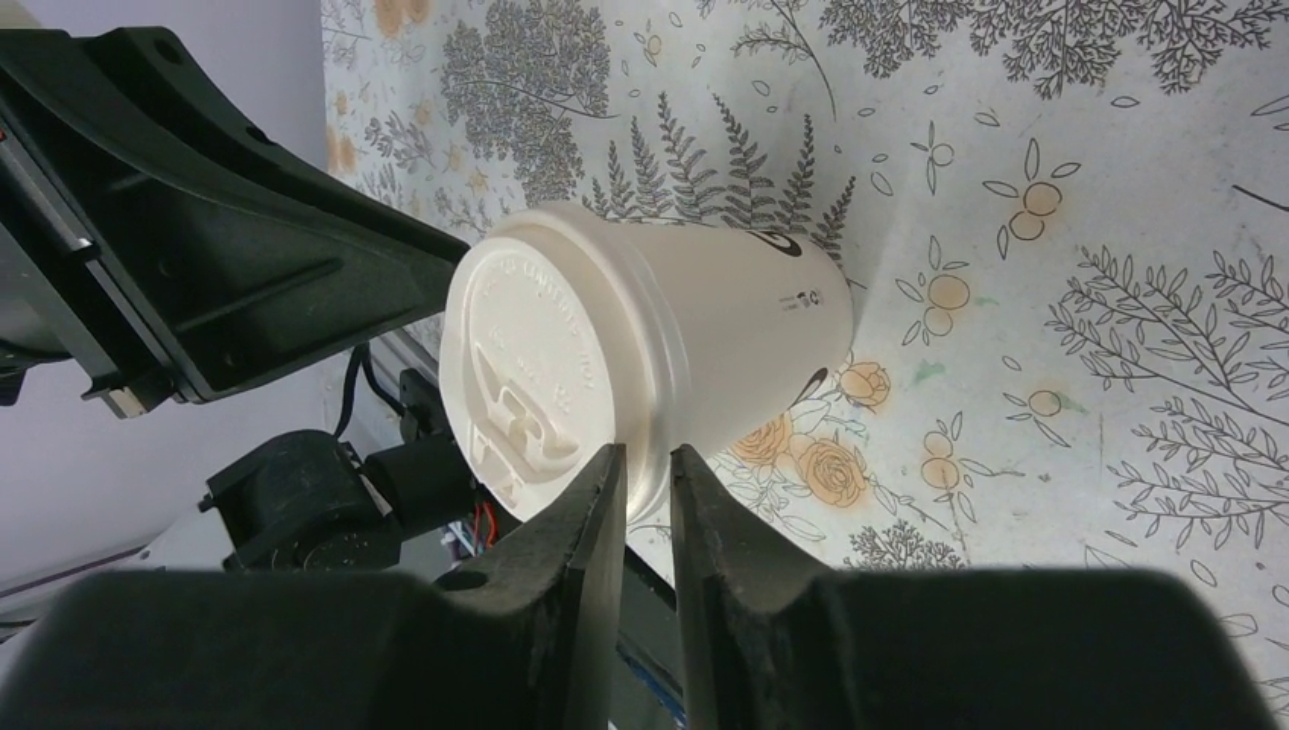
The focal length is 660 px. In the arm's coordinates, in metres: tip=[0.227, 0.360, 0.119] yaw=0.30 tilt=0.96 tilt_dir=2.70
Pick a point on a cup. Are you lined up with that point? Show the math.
Cup: at (642, 335)
Spot straight below the gripper: (683, 439)
Gap right in the image: about -0.007 m
Gap up in the image: about 0.025 m
Image right, in the arm's axes = (cos(yaw), sin(yaw)) = (cos(0.30), sin(0.30)) = (0.955, 0.296)
Image up, in the arm's axes = (-sin(yaw), cos(yaw)) = (-0.296, 0.955)
Move = gap right * image right + gap up * image up = -0.007 * (0.955, 0.296) + 0.025 * (-0.296, 0.955) = (-0.014, 0.022) m
Target = tip + move = (0.227, 0.360) + (-0.014, 0.022) = (0.213, 0.382) m
Length of the move = sqrt((-0.014)^2 + 0.022^2) = 0.026 m
Lined up (within 0.02 m)? 0.026 >= 0.02, so no
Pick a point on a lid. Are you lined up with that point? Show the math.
Lid: at (525, 384)
Spot straight below the gripper: (683, 439)
Gap right in the image: about -0.044 m
Gap up in the image: about 0.007 m
Image right, in the arm's axes = (cos(yaw), sin(yaw)) = (cos(0.30), sin(0.30)) = (0.955, 0.296)
Image up, in the arm's axes = (-sin(yaw), cos(yaw)) = (-0.296, 0.955)
Move = gap right * image right + gap up * image up = -0.044 * (0.955, 0.296) + 0.007 * (-0.296, 0.955) = (-0.044, -0.006) m
Target = tip + move = (0.227, 0.360) + (-0.044, -0.006) = (0.183, 0.354) m
Length of the move = sqrt((-0.044)^2 + (-0.006)^2) = 0.044 m
Lined up (within 0.02 m)? 0.044 >= 0.02, so no
